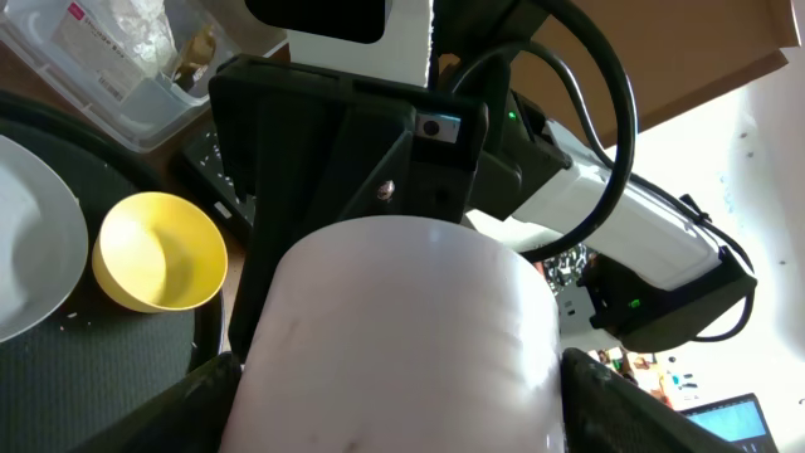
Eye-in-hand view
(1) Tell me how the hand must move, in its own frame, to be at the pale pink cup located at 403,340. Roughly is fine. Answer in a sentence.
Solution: Move the gripper 1 mm right, 23 mm up and 15 mm back.
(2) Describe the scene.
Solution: A wrist or gripper camera looks past a large, pale pinkish object held close to the lens. On the left, a yellow cup and a white dish sit on a dark ridged surface, with a clear plastic container above them. On the right are a black-and-white robot arm with black cables, a brown panel, a white surface and part of a screen.
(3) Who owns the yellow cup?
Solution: The photo doesn't show who owns it, so I can't tell.
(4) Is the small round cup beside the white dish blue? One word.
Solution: Yellow.
